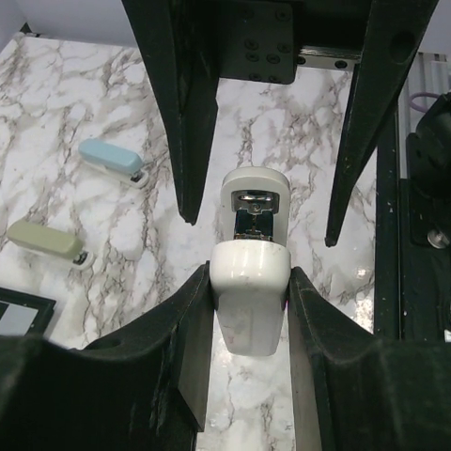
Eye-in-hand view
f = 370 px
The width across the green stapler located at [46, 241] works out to 0.031 m.
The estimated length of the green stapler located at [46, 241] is 0.106 m.
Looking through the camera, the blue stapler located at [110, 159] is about 0.501 m away.
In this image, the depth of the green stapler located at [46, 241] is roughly 0.437 m.
